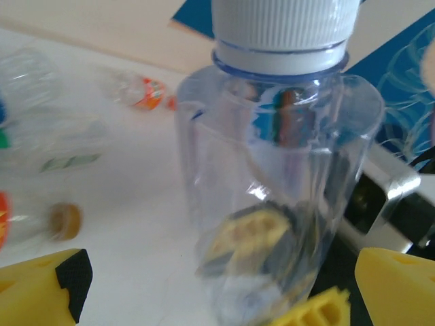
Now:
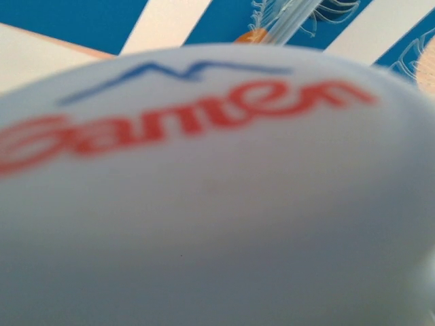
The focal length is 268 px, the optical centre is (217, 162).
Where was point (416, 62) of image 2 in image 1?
[426, 48]
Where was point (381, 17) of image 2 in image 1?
out of view
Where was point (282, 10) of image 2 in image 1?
out of view
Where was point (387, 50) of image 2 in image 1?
[400, 32]
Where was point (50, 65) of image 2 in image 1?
out of view
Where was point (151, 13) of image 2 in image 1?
out of view
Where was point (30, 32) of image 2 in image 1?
out of view
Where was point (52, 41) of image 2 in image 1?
out of view
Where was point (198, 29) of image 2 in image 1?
out of view
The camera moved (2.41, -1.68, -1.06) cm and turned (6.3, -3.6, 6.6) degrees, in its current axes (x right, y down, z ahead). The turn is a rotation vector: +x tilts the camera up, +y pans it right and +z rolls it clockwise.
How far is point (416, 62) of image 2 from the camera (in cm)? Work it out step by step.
Same point in image 1: (426, 48)
Lens distortion: small
Without the rotation = (426, 48) rotated by (-6.3, 3.6, -6.6) degrees = (431, 53)
Shift in x = 431 - 416 = 15 px
Pixels from centre = 431 - 217 = 214 px
Depth = (focal length * move right - pixels from centre * move ahead) / shift = (268 * 2.41 - 214 * (-1.06)) / 15 = (645.88 - (-226.84)) / 15 = 872.72 / 15 = 58.2 cm
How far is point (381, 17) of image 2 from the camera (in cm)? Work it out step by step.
Same point in image 1: out of view, so can't triangulate
Estimated depth ≈ 60.9 cm
